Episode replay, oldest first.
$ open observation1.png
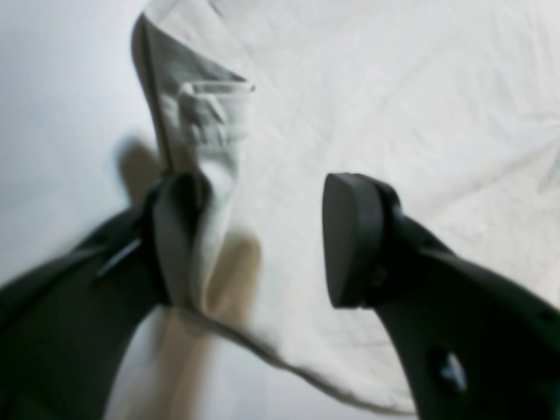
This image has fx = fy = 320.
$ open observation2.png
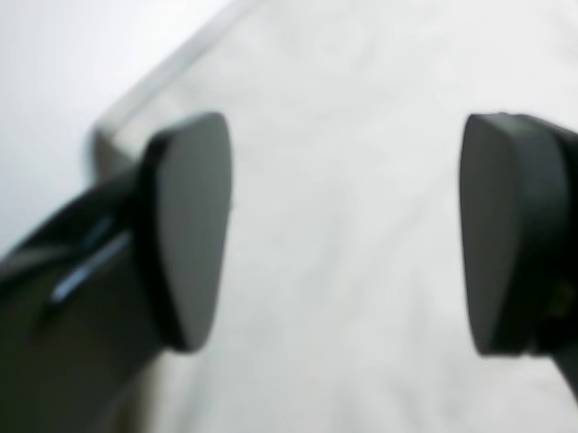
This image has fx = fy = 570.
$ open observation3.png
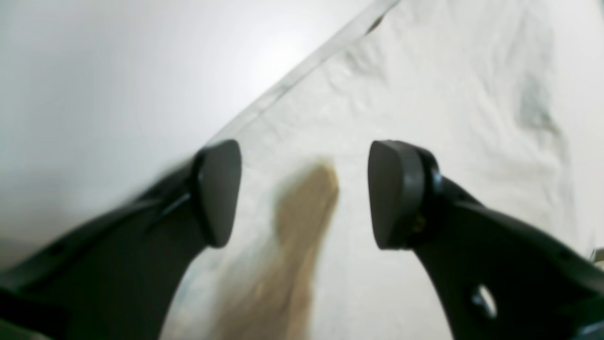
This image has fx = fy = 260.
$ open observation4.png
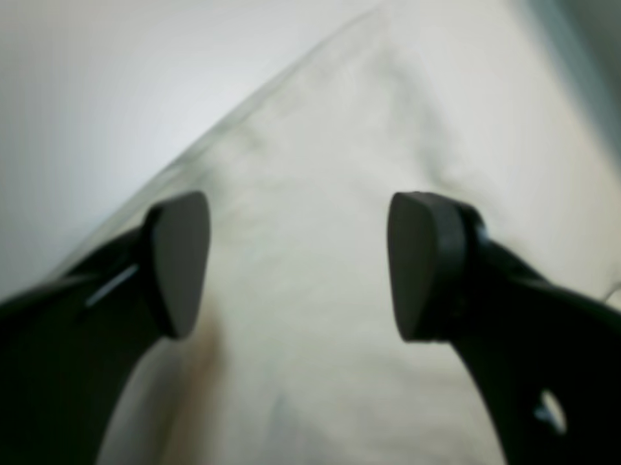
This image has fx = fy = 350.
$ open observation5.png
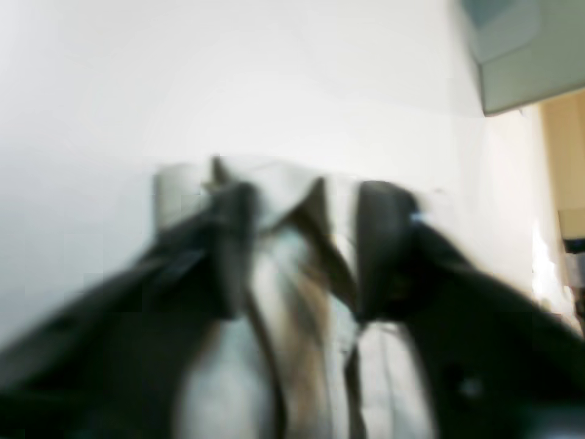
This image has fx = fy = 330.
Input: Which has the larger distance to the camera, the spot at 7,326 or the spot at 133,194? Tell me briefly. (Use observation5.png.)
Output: the spot at 133,194
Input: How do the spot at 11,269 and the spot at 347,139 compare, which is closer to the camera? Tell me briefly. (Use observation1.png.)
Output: The spot at 11,269, I think.
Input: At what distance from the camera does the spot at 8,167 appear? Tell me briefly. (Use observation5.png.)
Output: Maybe 10.7 centimetres.
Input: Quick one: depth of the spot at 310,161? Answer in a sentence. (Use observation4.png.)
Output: I'd estimate 23.2 centimetres.
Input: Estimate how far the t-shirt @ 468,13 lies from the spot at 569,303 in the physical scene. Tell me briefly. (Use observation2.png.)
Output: Best guess: 24.6 centimetres.
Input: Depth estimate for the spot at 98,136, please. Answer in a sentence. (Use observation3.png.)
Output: The camera is 9.4 centimetres from the spot at 98,136.
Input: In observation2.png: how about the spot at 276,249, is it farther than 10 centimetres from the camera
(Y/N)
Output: Y
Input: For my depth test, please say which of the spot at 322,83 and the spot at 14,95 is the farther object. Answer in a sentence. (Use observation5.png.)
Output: The more distant is the spot at 322,83.
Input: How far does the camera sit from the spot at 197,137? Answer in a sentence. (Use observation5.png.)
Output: It's roughly 15.9 centimetres from the lens.
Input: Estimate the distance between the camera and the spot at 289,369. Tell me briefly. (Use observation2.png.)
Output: Maybe 21.0 centimetres.
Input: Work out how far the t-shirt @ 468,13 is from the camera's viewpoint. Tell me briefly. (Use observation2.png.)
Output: Maybe 28.8 centimetres.
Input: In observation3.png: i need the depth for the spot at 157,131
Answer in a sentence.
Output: It's about 10.1 centimetres away.
